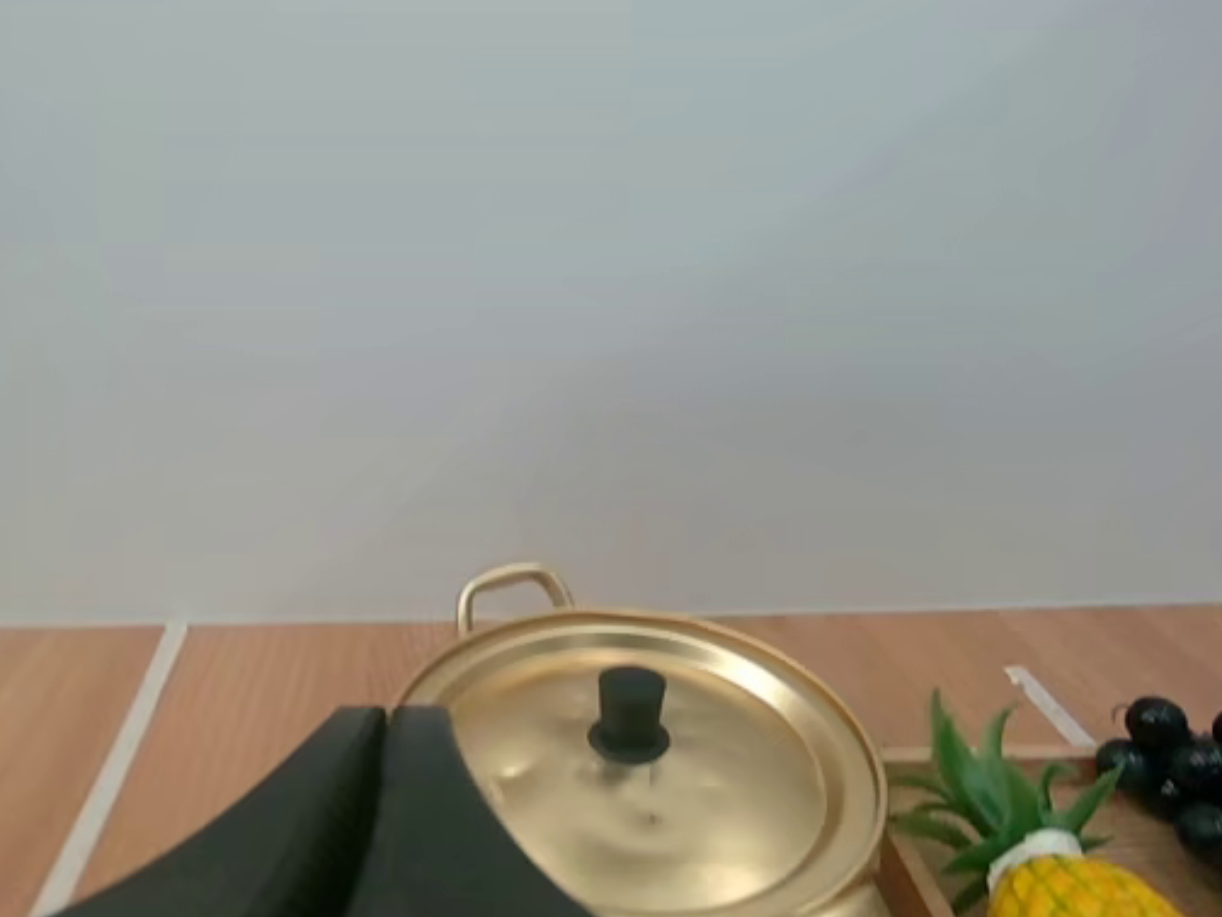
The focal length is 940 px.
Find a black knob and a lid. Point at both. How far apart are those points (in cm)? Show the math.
Black knob: pixel (629, 733), depth ≈ 31.7 cm
Lid: pixel (687, 782), depth ≈ 31.2 cm
Offset in the image plane ≈ 2.4 cm
Depth offset = 31.7 - 31.2 = 0.5 cm
Total distance = sqrt(offset in the image plane^2 + depth offset^2) = sqrt(2.4^2 + 0.5^2) = 2.5 cm
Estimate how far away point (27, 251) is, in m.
0.445
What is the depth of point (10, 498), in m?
0.500
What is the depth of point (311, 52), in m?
0.408
